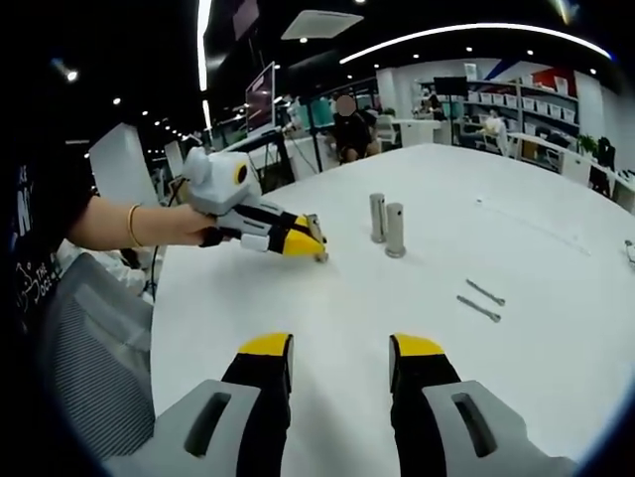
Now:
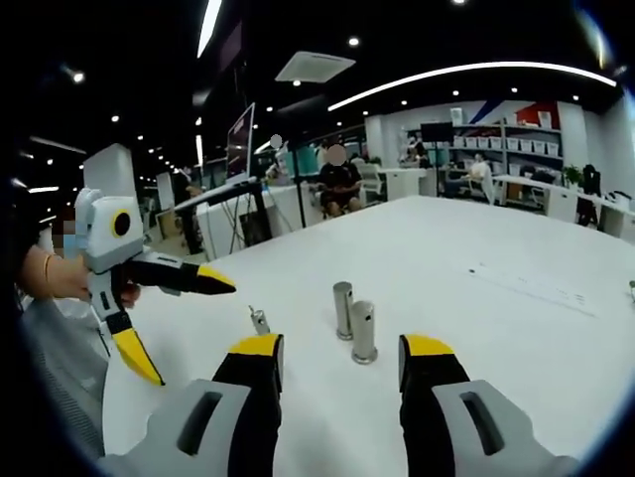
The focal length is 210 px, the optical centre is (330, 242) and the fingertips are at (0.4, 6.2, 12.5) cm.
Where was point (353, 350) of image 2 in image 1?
[386, 247]
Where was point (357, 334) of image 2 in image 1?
[390, 231]
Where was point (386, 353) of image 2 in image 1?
[412, 252]
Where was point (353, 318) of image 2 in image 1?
[386, 220]
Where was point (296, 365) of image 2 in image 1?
[338, 260]
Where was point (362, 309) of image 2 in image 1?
[393, 207]
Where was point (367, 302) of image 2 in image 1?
[397, 203]
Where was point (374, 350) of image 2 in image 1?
[403, 248]
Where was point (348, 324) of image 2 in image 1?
[381, 230]
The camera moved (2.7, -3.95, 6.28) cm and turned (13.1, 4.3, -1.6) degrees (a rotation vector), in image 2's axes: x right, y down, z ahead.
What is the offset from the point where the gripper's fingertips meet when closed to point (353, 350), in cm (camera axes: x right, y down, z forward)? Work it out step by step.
Same point in image 1: (386, 247)
Lens distortion: too large to triangulate
Depth by eye ~ 18.6 cm
Right of the camera ~ 2.2 cm
Down from the camera ~ 10.6 cm
Offset = (right, down, depth) - fingertips = (2.2, 10.6, 18.6) - (0.4, 6.2, 12.5) = (1.8, 4.4, 6.1) cm
Between the fingers? no
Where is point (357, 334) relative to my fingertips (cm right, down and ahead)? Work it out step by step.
Same point in image 1: (390, 231)
Lens distortion: too large to triangulate
Depth by eye ~ 17.0 cm
Right of the camera ~ 2.3 cm
Down from the camera ~ 8.0 cm
Offset = (right, down, depth) - fingertips = (2.3, 8.0, 17.0) - (0.4, 6.2, 12.5) = (1.9, 1.8, 4.5) cm
Between the fingers? no
